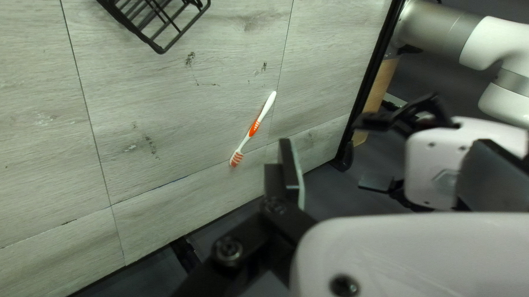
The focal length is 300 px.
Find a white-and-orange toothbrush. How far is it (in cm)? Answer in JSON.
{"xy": [237, 156], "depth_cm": 56.5}
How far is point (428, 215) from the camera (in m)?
0.084
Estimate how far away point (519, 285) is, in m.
0.066
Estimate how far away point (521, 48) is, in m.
0.533
